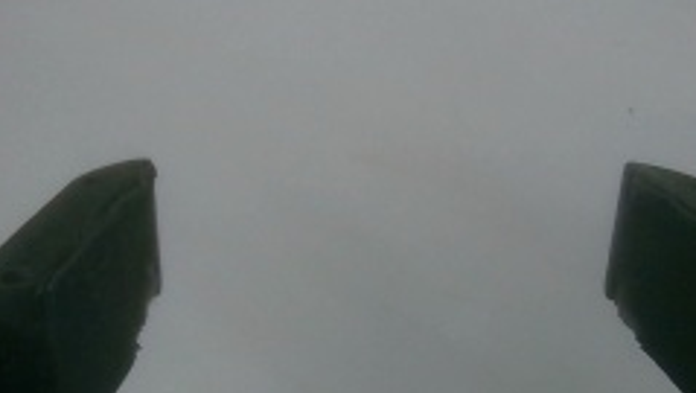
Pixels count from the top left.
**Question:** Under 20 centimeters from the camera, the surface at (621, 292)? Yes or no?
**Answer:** yes

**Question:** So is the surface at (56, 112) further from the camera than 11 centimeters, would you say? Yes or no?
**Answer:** yes

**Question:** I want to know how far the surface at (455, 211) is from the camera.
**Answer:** The surface at (455, 211) sits about 22.8 centimeters away.

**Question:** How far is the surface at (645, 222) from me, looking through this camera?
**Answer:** It's 9.2 centimeters away.

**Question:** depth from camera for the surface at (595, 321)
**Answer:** That's 20.3 centimeters.

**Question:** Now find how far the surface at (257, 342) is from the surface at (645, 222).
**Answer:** Somewhere around 13.7 centimeters.

